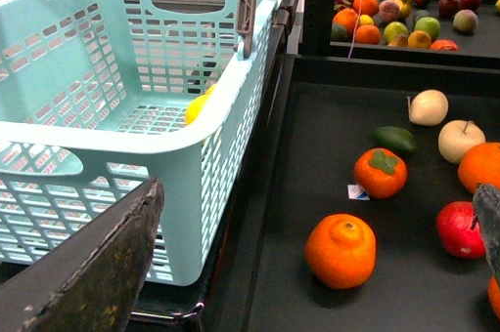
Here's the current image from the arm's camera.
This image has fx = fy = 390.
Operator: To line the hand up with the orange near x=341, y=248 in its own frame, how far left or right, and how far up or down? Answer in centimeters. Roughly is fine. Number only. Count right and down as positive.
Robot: [6, 32]
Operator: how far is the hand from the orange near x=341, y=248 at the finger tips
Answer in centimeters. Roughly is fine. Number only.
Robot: 41
